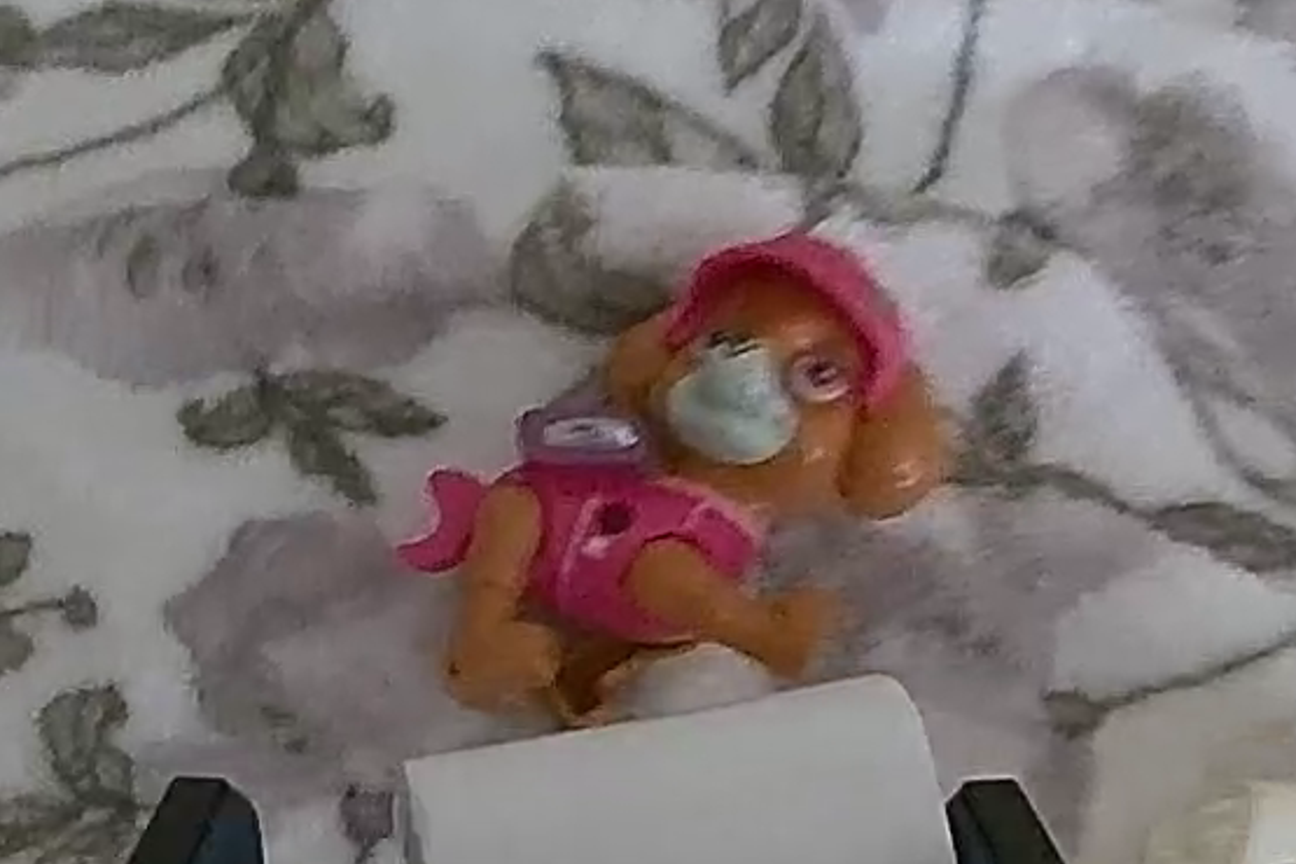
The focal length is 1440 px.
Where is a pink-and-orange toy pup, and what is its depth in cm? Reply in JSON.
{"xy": [750, 405], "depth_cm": 18.6}
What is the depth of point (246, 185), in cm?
22.9
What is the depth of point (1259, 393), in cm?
22.8
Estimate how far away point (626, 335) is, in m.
0.211
